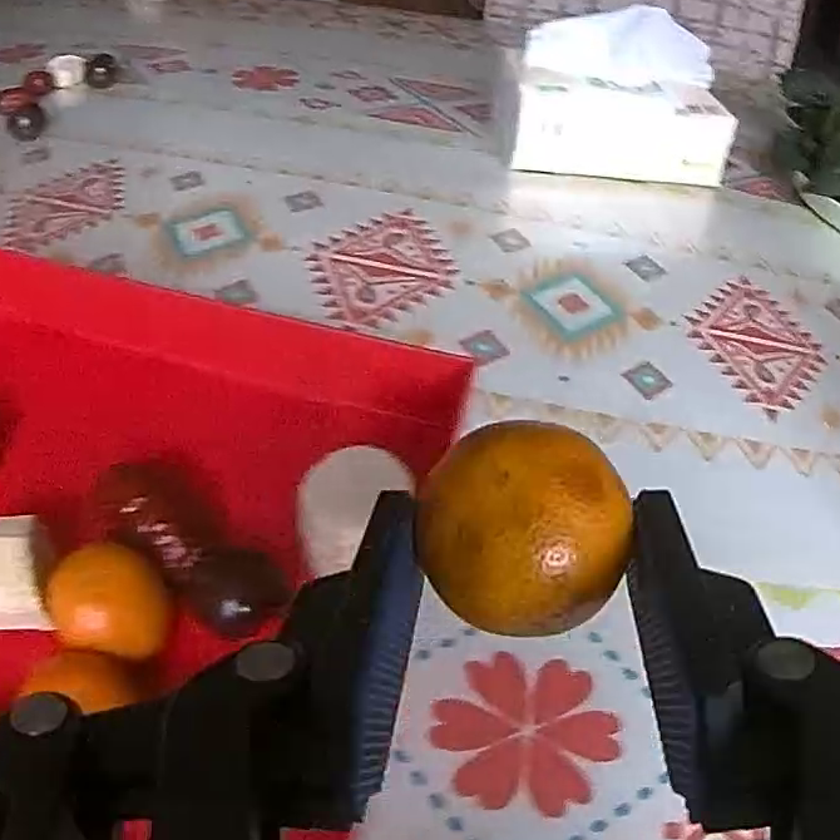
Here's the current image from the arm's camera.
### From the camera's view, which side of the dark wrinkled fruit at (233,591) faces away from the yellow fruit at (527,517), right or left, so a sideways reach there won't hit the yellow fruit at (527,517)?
Left

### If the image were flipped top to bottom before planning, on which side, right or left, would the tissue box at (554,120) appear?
Right

